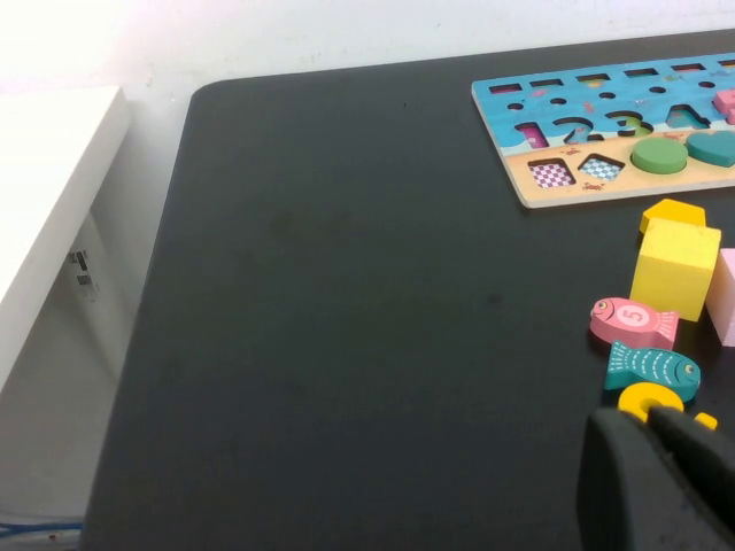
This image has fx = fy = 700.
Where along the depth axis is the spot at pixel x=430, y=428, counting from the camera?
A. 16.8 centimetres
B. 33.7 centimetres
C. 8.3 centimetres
B.
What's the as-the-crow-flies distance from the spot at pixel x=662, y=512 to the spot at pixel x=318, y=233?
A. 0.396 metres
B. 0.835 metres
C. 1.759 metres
A.
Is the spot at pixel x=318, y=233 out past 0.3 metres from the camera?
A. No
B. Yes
B.
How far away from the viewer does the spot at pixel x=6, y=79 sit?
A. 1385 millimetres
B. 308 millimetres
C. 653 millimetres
C.
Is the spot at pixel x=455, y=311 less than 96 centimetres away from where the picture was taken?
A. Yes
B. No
A.
